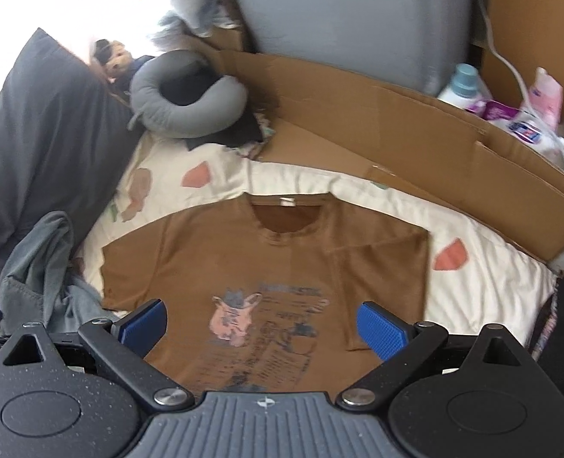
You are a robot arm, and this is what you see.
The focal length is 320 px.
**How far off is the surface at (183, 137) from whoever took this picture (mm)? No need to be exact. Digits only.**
724

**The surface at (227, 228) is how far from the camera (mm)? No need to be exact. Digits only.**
680

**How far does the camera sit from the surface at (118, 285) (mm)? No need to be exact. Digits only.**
673

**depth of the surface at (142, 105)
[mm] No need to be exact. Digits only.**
692

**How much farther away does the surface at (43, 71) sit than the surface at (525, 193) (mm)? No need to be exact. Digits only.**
114

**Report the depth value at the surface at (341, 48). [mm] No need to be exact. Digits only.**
551

